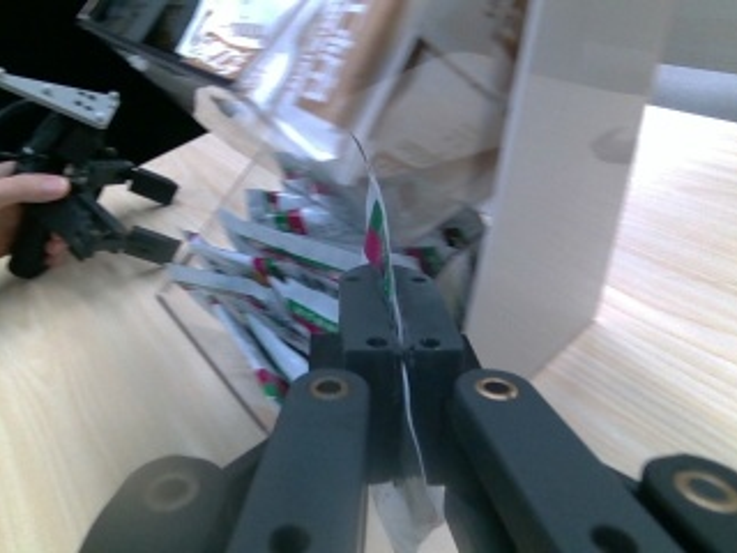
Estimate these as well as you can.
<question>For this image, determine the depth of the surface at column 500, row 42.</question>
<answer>0.144 meters</answer>
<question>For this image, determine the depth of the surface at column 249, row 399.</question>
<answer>0.288 meters</answer>
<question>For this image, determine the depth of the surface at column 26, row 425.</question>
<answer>0.296 meters</answer>
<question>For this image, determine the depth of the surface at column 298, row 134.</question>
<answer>0.137 meters</answer>
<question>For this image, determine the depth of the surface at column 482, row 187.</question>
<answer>0.173 meters</answer>
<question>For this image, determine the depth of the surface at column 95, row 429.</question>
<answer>0.286 meters</answer>
